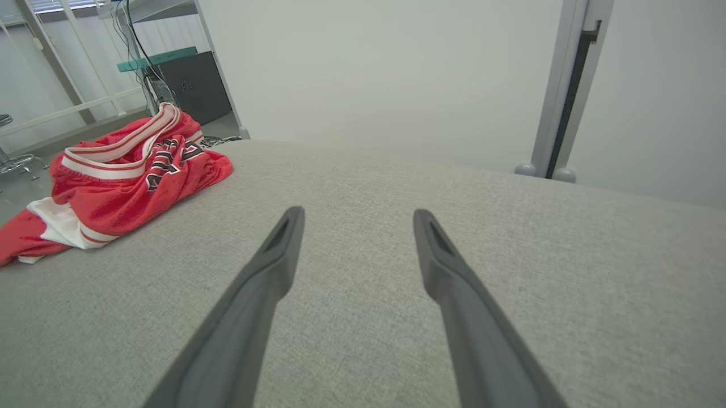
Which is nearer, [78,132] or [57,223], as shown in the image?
[57,223]

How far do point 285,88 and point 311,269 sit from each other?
0.782m

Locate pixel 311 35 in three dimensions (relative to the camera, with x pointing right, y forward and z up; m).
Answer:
(-0.130, 0.715, 0.430)

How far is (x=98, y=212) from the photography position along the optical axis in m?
0.293

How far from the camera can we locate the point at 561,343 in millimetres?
156

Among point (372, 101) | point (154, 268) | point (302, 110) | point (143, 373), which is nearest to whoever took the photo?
point (143, 373)

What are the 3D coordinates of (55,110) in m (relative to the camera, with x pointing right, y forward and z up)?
(-2.767, 2.356, 0.816)

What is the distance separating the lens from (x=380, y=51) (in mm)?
636

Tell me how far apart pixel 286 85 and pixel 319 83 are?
0.140 meters

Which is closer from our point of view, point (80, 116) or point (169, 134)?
point (169, 134)

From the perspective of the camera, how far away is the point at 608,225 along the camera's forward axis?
9.41 inches

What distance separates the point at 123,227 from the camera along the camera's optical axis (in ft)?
0.998

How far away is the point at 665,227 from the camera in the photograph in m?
0.233

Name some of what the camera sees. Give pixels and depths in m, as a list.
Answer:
- table (510, 255): 0.217 m
- garment (131, 175): 0.326 m

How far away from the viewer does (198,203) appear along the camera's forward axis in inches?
13.84

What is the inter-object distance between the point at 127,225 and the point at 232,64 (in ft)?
2.694

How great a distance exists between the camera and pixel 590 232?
0.232 metres

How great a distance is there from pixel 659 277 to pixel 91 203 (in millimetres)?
520
